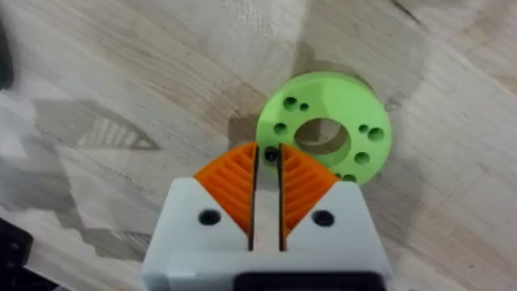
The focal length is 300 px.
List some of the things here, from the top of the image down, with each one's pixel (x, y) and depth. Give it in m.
- green plastic disc: [345, 99]; 0.182 m
- black plastic part: [208, 217]; 0.118 m

